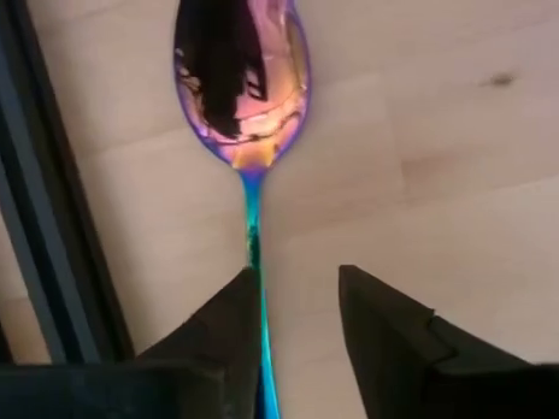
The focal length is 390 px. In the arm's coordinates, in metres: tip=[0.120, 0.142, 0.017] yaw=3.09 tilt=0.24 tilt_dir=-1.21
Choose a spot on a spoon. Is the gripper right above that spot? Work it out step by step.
Spoon: at (241, 60)
Spot straight below the gripper: (301, 263)
Gap right in the image ≈ -0.019 m
Gap up in the image ≈ 0.067 m
Image right, in the arm's axes = (cos(yaw), sin(yaw)) = (cos(3.09), sin(3.09)) = (-0.999, 0.052)
Image up, in the arm's axes = (-sin(yaw), cos(yaw)) = (-0.052, -0.999)
Move = gap right × image right + gap up × image up = -0.019 × (-0.999, 0.052) + 0.067 × (-0.052, -0.999) = (0.015, -0.068) m
Target = tip + move = (0.120, 0.142) + (0.015, -0.068) = (0.135, 0.074) m
Distance to move = √(0.015² + (-0.068)²) = 0.070 m
Lined up (within 0.02 m)? 0.070 ≥ 0.02, so no
